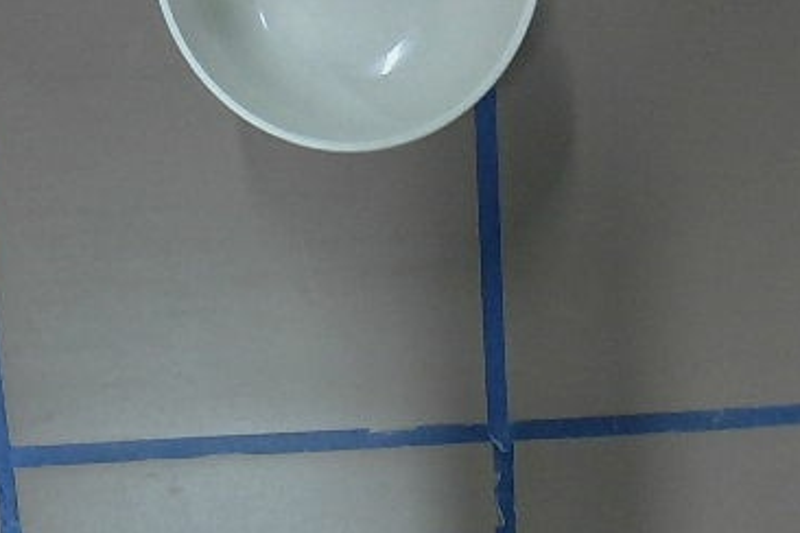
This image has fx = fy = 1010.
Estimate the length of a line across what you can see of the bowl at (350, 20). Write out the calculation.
Real size: about 14.0 cm
Edges: (167, 20), (530, 20)
Size in the image = 530 - 167 = 363 px
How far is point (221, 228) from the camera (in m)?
0.47
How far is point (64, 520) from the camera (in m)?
0.49
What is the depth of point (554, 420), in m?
0.49
